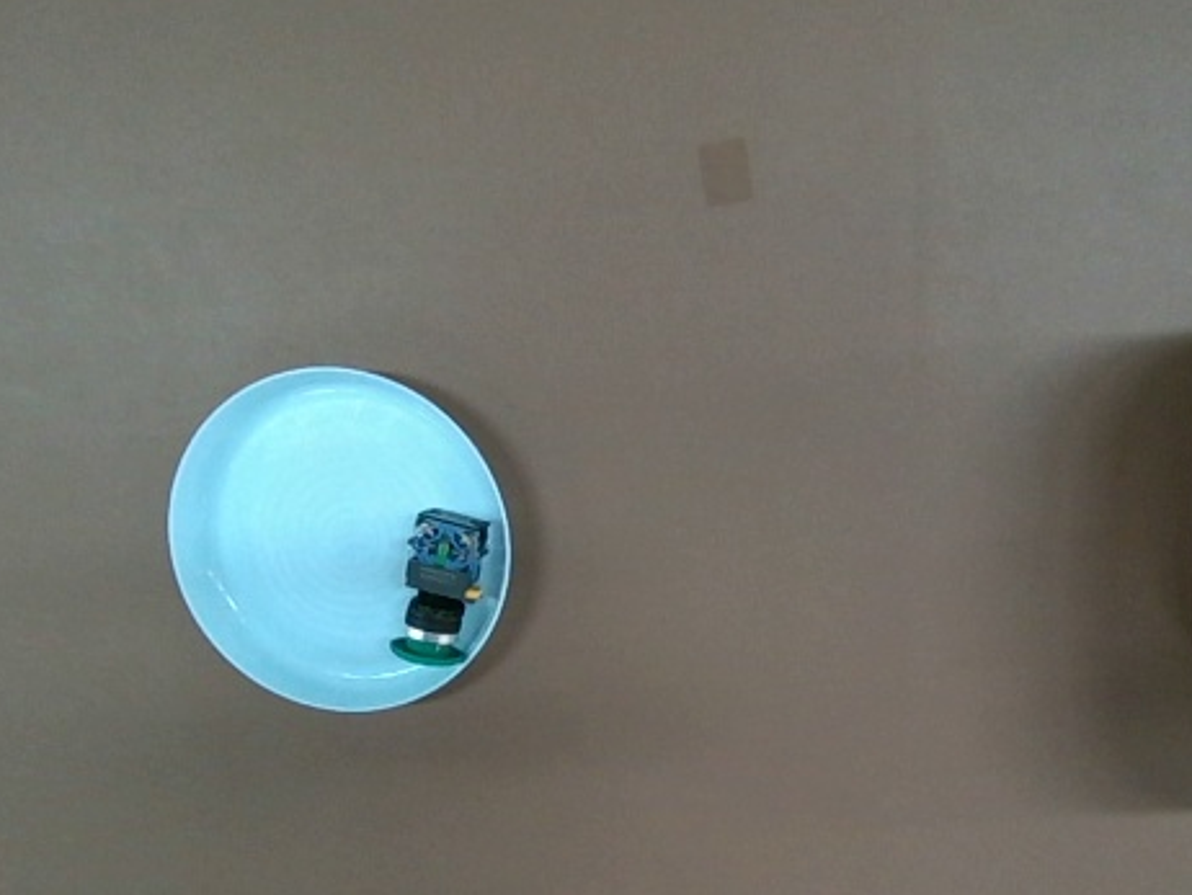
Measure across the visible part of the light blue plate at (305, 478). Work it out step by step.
Physical size ≈ 18.5 cm
Opposite edges: (224, 655), (456, 423)
Size in the image = √((456 - 224)² + (655 - 423)²) = 328 px
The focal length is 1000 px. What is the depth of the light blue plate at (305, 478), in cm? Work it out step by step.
Distance from the camera = focal length × physical size / size in the image = 1000 × 18.5 / 328 = 56.4 cm
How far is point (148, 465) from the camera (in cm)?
54.4
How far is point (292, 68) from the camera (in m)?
0.495
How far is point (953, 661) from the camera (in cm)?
53.8
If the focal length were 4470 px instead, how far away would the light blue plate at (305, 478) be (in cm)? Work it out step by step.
Distance from the camera = focal length × physical size / size in the image = 4470 × 18.5 / 328 = 252.1 cm
